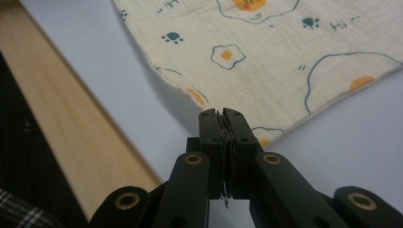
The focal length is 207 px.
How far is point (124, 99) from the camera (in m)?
0.173
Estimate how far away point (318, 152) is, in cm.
13.7
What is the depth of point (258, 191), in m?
0.067
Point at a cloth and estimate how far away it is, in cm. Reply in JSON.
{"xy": [265, 57], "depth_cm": 17.8}
